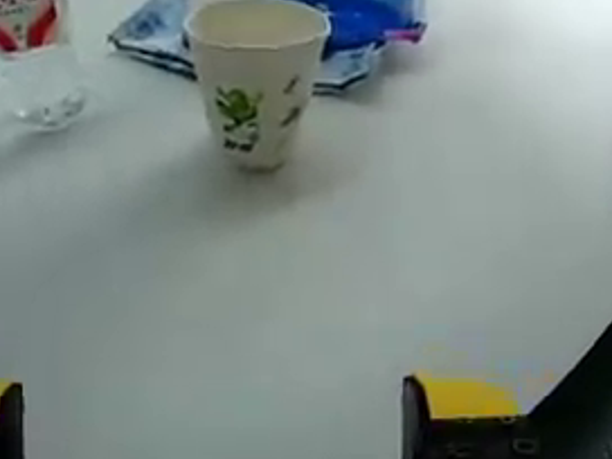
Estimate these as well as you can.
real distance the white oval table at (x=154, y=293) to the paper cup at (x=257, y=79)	0.112 metres
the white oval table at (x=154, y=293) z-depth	0.207 metres
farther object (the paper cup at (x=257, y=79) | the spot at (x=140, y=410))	The paper cup at (x=257, y=79)
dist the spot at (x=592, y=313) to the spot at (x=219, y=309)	0.193 metres
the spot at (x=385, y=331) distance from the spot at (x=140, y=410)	0.108 metres
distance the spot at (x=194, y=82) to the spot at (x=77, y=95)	0.087 metres
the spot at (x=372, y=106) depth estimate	0.319 metres
